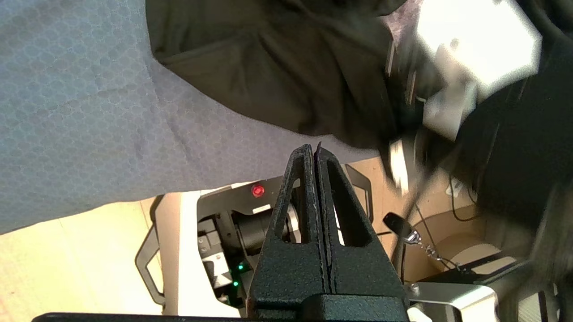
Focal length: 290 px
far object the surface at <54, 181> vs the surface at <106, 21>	surface at <54, 181>
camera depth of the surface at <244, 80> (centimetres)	22.3
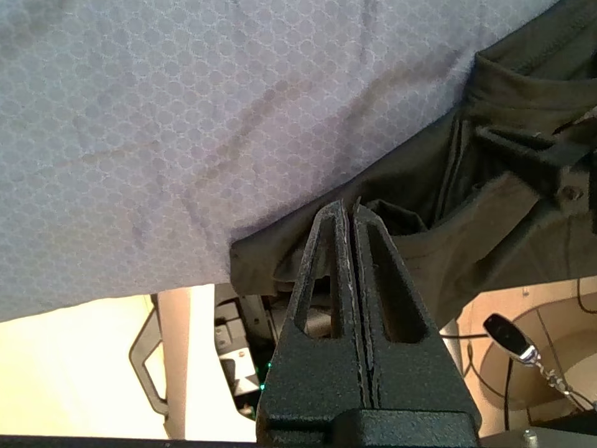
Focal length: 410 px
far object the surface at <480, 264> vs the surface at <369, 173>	surface at <480, 264>
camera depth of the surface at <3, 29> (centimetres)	16.8
